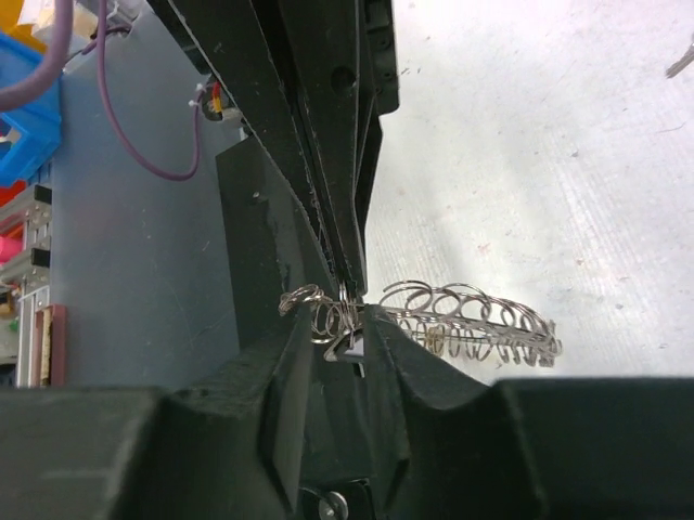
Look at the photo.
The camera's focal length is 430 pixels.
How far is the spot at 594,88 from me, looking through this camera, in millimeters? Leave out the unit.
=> 367
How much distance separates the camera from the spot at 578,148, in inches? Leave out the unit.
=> 14
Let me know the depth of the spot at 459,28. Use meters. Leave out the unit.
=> 0.44
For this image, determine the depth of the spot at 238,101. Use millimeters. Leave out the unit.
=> 130
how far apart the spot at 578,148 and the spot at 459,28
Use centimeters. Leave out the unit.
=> 18
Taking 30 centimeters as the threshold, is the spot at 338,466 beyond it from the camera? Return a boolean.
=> true
